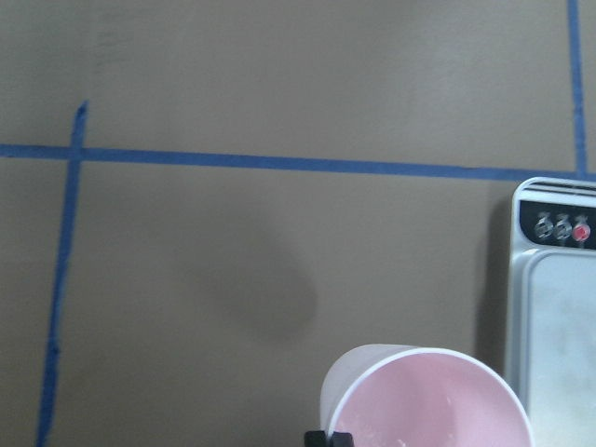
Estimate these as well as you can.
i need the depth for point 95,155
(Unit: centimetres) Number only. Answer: 33.0
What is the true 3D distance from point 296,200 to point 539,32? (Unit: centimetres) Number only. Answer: 25.1
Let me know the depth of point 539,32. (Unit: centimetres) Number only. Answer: 36.3
